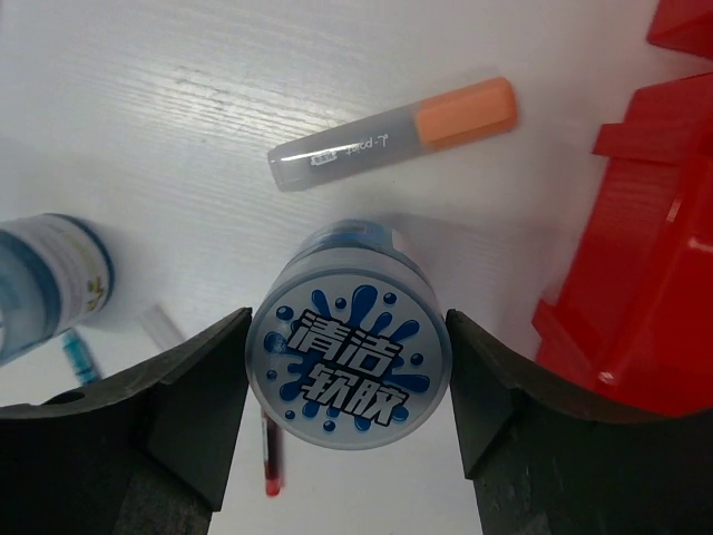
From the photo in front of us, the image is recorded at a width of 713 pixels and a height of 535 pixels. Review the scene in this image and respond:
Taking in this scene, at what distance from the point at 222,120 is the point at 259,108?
0.02 metres

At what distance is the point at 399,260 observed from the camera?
0.14 meters

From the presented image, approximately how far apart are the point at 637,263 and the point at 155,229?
8.96 inches

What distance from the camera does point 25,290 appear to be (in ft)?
0.62

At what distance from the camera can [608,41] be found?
19.5 centimetres

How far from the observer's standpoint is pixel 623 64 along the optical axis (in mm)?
197

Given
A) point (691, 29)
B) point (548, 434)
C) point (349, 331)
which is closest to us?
point (548, 434)

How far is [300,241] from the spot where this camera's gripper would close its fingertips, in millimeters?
94

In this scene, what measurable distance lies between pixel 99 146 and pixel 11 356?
4.32 inches

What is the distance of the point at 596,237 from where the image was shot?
0.651 ft

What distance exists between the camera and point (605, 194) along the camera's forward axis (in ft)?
0.66

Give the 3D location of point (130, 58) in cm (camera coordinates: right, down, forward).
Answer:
(-11.6, -10.2, 21.4)

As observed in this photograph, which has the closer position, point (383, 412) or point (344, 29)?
point (383, 412)

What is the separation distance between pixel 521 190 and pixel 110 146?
0.21 meters

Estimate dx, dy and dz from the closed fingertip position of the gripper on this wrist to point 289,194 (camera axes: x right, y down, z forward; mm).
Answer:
(-34, -55, 77)

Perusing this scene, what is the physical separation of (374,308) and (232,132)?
14.2 cm

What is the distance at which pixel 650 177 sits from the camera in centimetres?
16.1

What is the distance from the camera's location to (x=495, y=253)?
0.23 m

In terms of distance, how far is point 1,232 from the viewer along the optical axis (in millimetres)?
198

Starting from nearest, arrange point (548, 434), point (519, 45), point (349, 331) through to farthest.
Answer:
point (548, 434)
point (349, 331)
point (519, 45)

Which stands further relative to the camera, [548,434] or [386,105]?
[386,105]

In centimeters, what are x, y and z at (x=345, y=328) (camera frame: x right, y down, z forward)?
(-0.6, 1.8, 12.7)

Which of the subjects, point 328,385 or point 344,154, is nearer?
point 328,385

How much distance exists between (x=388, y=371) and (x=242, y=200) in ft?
0.45

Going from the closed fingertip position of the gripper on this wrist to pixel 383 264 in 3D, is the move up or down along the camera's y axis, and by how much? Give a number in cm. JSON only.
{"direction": "up", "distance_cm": 1.9}

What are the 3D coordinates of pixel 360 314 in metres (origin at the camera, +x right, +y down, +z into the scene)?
(-0.002, 0.014, 0.126)

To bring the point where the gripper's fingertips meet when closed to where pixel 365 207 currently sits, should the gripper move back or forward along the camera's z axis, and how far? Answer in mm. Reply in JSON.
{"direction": "forward", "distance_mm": 76}
